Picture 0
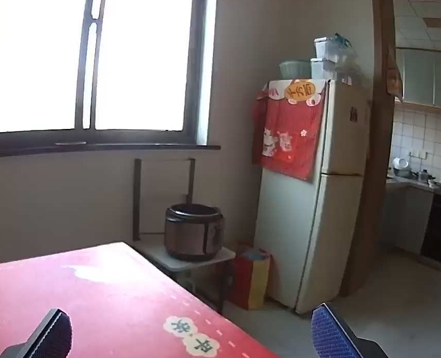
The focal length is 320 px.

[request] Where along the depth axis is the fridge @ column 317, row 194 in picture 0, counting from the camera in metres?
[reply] 1.67 m
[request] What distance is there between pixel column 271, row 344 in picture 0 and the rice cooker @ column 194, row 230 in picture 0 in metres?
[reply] 0.75 m
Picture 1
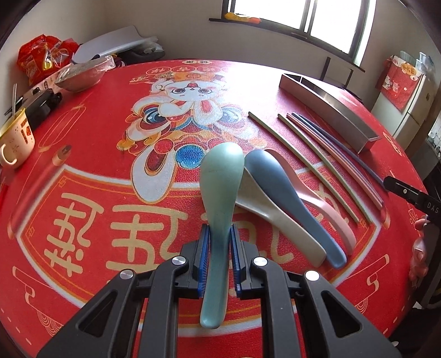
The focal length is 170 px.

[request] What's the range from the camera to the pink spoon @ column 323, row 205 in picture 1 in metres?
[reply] 0.14 m
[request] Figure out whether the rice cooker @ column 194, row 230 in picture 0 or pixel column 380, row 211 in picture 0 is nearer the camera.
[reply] The rice cooker @ column 194, row 230 in picture 0
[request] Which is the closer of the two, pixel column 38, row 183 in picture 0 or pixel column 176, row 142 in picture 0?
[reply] Pixel column 38, row 183 in picture 0
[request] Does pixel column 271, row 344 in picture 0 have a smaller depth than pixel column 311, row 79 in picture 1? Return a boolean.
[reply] False
